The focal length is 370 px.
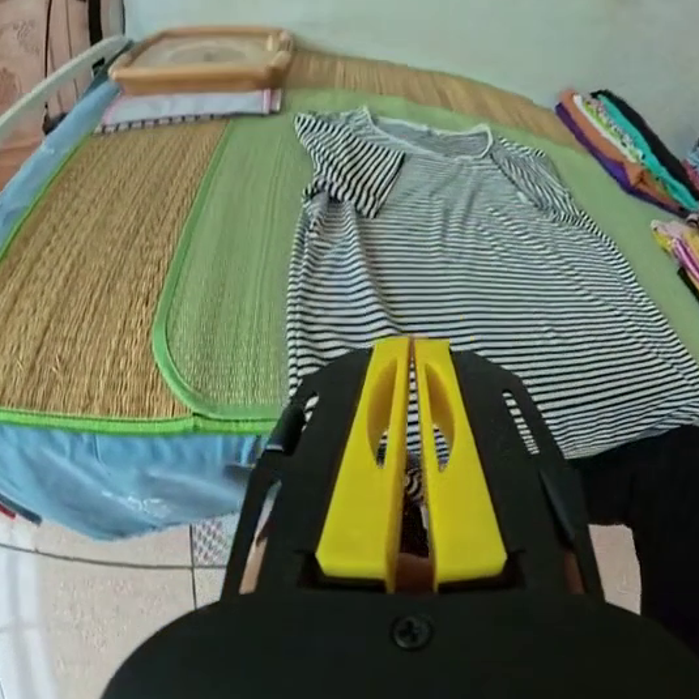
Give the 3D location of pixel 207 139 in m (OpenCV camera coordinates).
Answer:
(-0.311, -0.431, 0.674)

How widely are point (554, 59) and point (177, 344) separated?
5.201ft

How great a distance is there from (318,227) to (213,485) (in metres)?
0.40

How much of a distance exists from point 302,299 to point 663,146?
127.8 centimetres

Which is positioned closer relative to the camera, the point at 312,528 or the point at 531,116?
the point at 312,528

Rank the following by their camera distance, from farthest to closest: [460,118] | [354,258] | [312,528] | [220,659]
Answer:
[460,118], [354,258], [312,528], [220,659]

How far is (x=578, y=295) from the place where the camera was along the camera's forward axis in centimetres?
57.7

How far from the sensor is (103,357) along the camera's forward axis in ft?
1.32

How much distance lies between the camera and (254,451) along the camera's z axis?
15.74 inches

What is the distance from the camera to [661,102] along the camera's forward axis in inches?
41.29

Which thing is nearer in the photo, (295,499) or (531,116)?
(295,499)

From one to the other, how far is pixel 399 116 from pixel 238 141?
1.402 feet

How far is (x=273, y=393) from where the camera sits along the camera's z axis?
0.40 m

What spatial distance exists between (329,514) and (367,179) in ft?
2.26

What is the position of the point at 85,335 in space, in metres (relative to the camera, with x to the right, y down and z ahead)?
(-0.343, -0.019, 0.414)

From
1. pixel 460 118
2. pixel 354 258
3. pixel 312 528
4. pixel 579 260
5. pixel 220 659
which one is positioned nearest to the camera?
pixel 220 659

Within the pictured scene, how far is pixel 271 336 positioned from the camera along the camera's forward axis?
44.4cm

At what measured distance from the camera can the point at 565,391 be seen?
0.47 metres

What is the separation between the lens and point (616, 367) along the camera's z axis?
0.50m

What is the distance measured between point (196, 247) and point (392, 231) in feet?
1.02

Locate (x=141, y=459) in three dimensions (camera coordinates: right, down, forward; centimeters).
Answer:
(-24.2, 12.2, 38.1)

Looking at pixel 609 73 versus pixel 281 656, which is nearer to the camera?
pixel 281 656

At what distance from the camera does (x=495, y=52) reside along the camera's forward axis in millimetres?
1015
